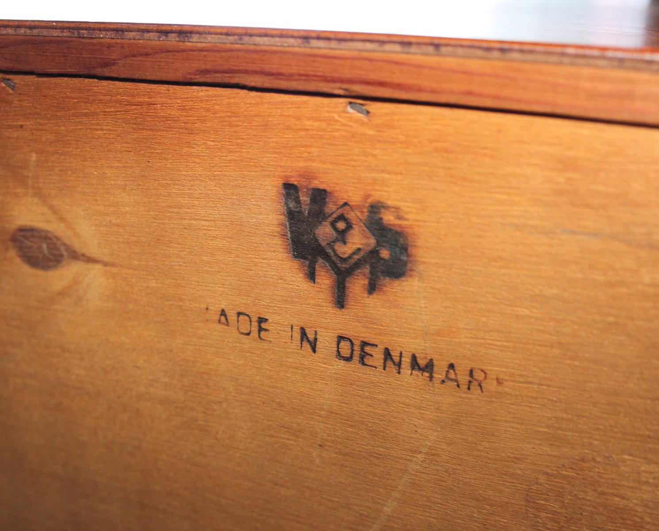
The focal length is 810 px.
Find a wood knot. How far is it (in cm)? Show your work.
Pixel: (45, 248)
Edge pixels: (10, 238), (102, 263)
Size in pixels = √((102 − 10)² + (263 − 238)²) = 95 px
Physical size ≈ 2.4 cm
Depth = focal length × physical size ÷ size in pixels = 810 × 2.4 ÷ 95 = 20.5 cm
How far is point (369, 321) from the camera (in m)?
0.176
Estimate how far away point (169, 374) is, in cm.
20.1
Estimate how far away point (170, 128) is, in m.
0.182
